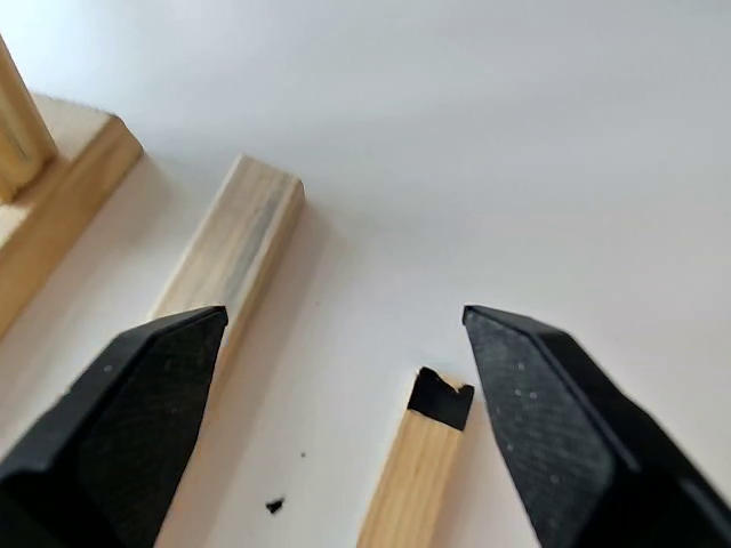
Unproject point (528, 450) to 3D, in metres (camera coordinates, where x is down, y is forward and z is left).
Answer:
(0.031, 0.069, -0.034)

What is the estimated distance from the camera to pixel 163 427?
69 mm

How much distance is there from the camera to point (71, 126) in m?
0.176

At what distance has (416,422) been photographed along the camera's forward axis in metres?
0.144

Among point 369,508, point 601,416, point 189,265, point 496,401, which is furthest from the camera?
point 189,265

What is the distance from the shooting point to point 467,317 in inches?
3.90

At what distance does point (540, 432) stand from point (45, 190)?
212mm

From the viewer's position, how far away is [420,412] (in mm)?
145

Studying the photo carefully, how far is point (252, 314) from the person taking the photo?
163mm

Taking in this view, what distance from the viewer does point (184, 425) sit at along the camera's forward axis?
78mm

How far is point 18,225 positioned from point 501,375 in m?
0.198

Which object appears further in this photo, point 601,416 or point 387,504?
point 387,504

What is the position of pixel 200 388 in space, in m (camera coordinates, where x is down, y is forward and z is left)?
(0.023, 0.086, 0.038)

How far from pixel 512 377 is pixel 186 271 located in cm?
14.1

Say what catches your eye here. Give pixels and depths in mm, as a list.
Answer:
- small loose wooden crossbar (417,468): 138 mm

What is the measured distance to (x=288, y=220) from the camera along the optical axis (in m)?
0.178

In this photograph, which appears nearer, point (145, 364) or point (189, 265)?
point (145, 364)
